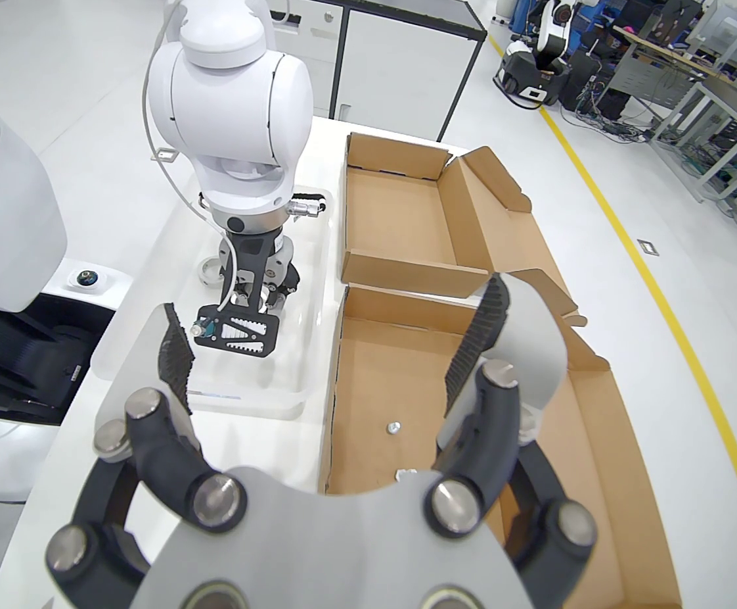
Q1. From where this photo was taken, how far away is the spot at column 287, row 408?
A1. 1.2 feet

Q2. How far is the spot at column 554, row 375 from where the picture was taken?
A2. 0.3 feet

Q3. The spot at column 46, row 160 and the spot at column 117, row 28: which is further from the camera?
A3. the spot at column 117, row 28

Q4. The spot at column 642, row 345 is how far from the camera?
A4. 5.3 feet

Q5. Range to the spot at column 75, row 28?
A5. 7.0 feet

Q6. Does the spot at column 512, row 29 lie beyond 10 feet of the camera? Reply YES or NO.
A6. YES

